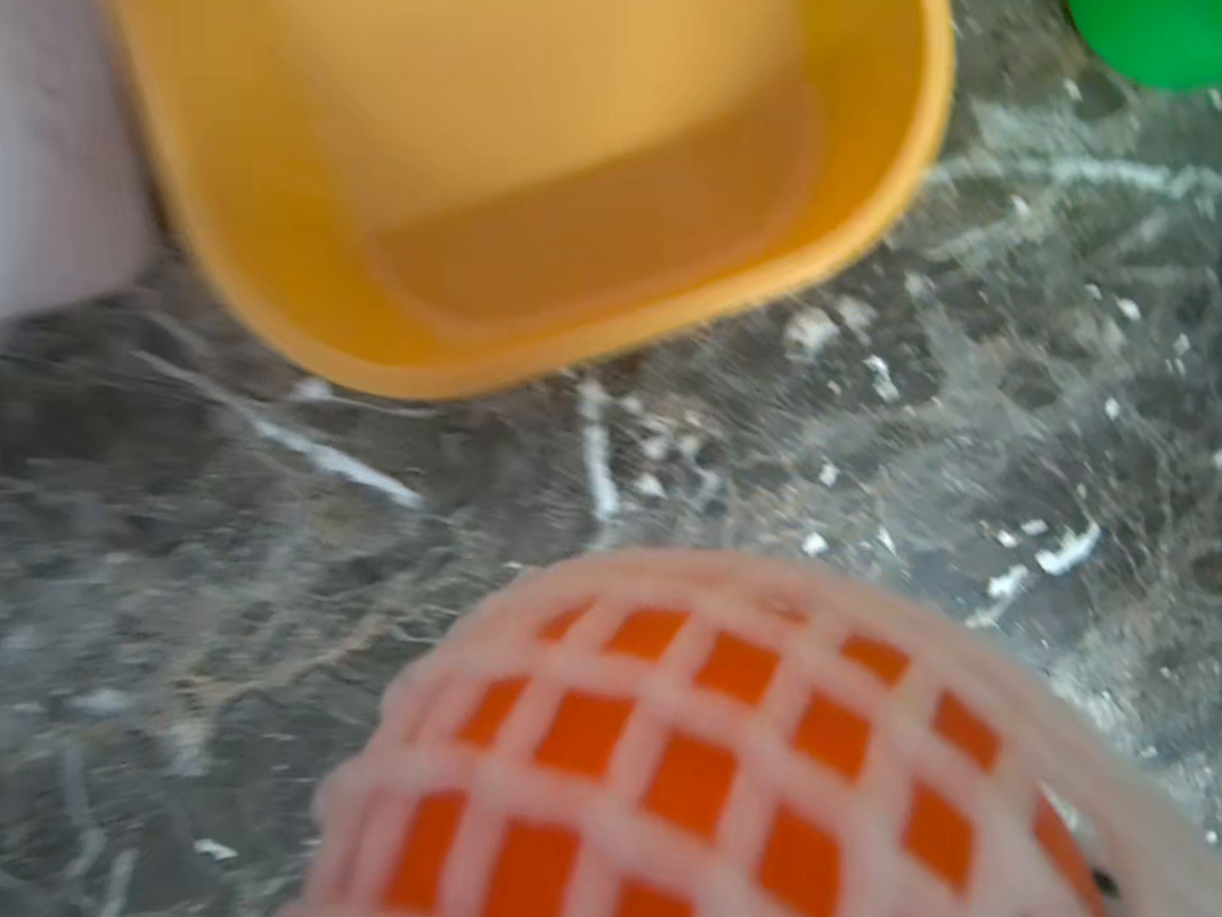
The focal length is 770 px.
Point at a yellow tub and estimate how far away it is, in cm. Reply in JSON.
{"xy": [540, 42], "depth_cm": 21.8}
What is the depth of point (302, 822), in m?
0.221
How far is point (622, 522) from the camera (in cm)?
22.7
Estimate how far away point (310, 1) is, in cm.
20.9
